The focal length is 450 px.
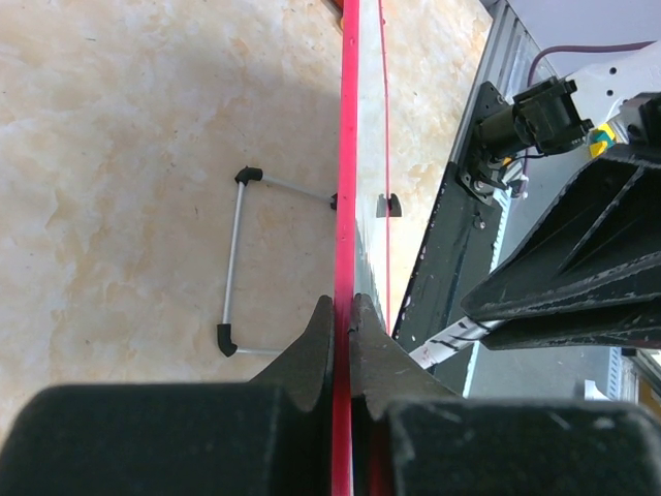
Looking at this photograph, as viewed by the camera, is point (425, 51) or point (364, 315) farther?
point (425, 51)

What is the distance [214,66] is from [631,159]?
338 millimetres

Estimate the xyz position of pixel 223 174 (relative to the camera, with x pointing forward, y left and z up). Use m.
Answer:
(0.376, 0.089, 0.062)

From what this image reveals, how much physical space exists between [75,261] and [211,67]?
0.649 ft

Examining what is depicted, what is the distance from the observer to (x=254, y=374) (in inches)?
14.17

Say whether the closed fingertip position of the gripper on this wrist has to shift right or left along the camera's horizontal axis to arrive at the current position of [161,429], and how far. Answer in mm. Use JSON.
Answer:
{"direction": "left", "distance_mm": 17}

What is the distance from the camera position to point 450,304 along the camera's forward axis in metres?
0.521

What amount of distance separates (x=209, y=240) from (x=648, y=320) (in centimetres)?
29.7

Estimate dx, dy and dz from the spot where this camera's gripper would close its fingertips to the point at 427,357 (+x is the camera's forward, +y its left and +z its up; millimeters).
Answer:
(26, -33, -24)

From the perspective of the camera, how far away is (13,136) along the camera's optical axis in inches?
11.44

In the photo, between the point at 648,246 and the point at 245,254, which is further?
the point at 245,254

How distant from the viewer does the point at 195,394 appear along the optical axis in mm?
34

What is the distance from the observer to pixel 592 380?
68.6 centimetres

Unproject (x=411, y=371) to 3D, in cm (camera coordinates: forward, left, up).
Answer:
(8.4, -1.5, -2.3)

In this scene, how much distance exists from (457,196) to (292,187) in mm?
251

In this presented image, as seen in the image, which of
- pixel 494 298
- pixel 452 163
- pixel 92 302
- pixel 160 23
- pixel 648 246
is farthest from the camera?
pixel 452 163

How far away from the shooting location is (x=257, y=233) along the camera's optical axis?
0.386 metres

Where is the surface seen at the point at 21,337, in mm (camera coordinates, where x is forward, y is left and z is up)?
(274, 187, -54)

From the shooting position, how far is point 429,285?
50.5cm

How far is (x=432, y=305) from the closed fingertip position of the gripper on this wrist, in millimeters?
372

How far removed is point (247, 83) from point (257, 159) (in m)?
0.073

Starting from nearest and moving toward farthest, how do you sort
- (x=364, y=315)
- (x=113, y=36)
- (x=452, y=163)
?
1. (x=364, y=315)
2. (x=113, y=36)
3. (x=452, y=163)

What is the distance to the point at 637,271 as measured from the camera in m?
0.129

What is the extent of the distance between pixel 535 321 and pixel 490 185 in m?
0.482

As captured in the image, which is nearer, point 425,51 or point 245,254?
point 245,254

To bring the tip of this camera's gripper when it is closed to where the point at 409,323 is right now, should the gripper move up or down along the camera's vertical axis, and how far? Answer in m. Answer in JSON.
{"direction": "down", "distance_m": 0.062}

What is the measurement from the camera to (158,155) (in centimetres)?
34.5
